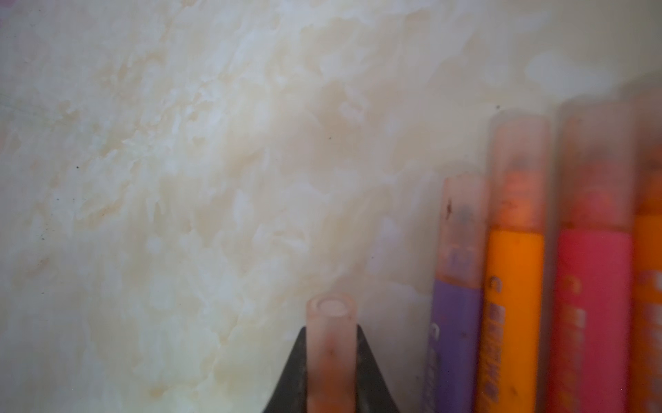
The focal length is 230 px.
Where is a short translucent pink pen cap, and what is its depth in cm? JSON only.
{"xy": [325, 373], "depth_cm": 7.4}
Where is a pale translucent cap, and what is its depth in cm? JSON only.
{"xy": [603, 198], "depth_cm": 6.8}
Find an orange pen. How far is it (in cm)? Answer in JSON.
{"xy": [507, 314], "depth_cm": 7.2}
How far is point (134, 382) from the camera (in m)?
0.151
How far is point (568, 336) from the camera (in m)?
0.068
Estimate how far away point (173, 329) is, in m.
0.143
